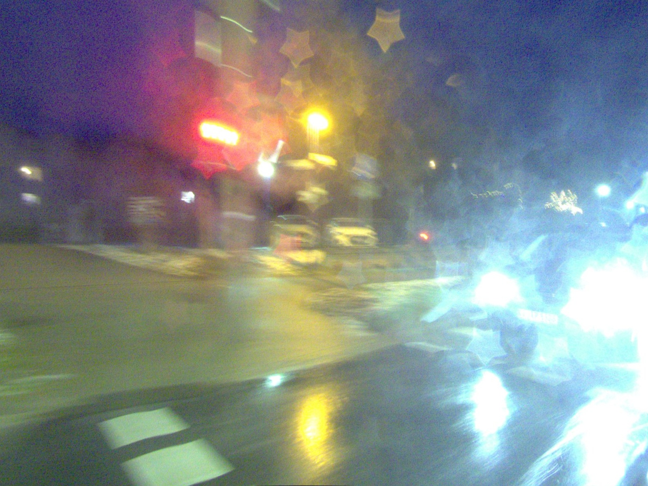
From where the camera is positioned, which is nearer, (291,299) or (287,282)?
(291,299)

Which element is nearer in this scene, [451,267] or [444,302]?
[444,302]

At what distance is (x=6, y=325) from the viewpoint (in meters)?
5.65

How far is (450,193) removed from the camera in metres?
39.9

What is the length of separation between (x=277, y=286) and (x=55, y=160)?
44682 millimetres

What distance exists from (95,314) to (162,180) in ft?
39.5

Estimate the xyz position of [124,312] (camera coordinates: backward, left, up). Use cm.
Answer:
(-663, 335, -112)

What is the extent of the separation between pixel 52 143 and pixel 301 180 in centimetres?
2785

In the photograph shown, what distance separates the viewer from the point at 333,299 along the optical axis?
8199 millimetres

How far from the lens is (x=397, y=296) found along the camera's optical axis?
8366 millimetres

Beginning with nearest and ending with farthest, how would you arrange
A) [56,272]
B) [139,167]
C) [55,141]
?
1. [56,272]
2. [139,167]
3. [55,141]

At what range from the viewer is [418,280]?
11392 millimetres

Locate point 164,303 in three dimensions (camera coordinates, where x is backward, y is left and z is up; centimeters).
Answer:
(-739, 297, -108)

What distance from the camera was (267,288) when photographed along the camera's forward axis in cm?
940

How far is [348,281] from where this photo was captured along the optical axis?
11.0 meters

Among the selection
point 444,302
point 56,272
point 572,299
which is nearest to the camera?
point 572,299

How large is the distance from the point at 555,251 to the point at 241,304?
572cm

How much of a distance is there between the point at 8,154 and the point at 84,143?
18075 mm

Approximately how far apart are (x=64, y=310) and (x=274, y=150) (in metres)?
4.38

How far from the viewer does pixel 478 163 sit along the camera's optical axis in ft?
138

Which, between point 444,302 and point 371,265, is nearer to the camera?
point 444,302

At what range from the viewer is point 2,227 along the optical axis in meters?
34.9

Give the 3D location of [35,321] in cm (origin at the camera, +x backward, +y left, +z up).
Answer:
(-590, 435, -114)
